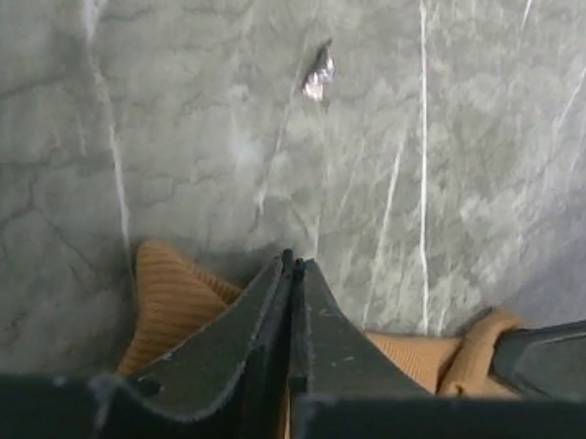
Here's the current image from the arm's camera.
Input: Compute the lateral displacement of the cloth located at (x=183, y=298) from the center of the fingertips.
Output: 2 cm left
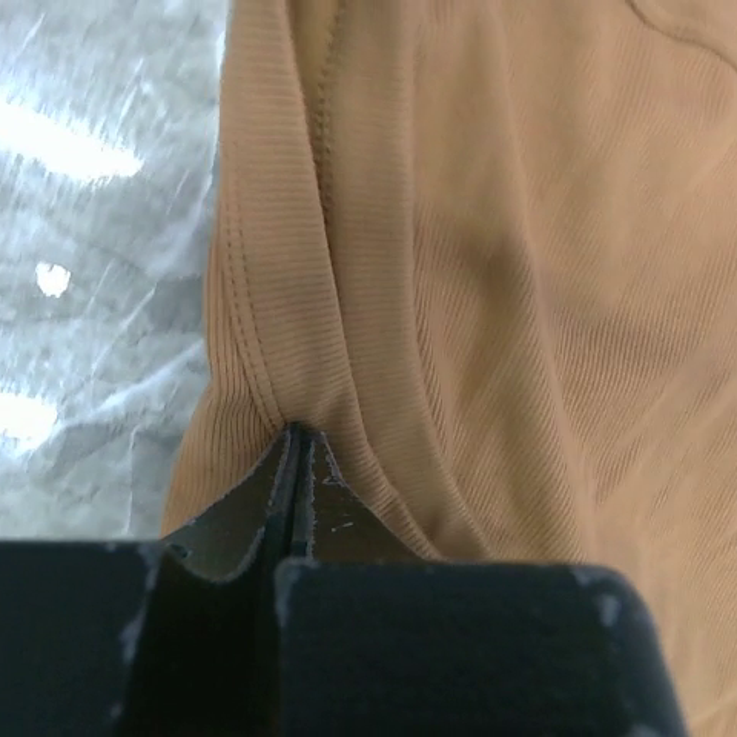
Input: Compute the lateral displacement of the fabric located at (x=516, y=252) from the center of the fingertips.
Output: 5 cm right
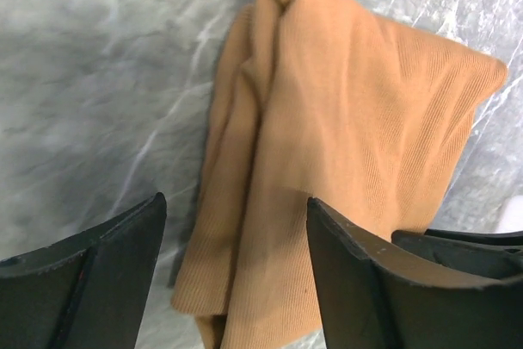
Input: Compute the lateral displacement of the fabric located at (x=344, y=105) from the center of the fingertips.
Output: 5 cm right
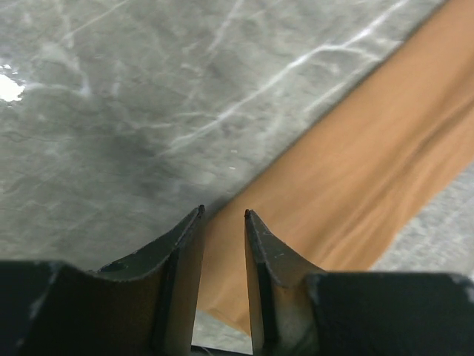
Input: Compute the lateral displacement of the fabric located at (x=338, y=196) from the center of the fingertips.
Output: 8 cm right
